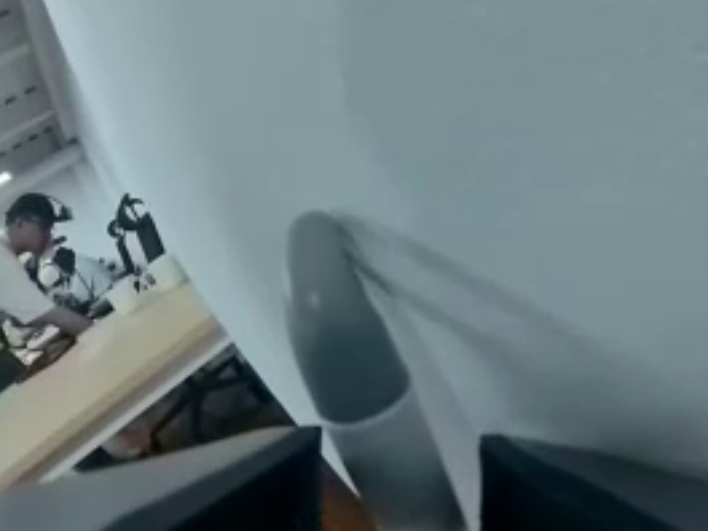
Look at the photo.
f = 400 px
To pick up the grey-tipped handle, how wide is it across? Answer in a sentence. I'd say 0.8 inches.
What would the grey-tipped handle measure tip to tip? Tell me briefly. Around 1.8 inches, longest side.
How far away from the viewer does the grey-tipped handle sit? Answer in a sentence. It's 3.3 inches away.
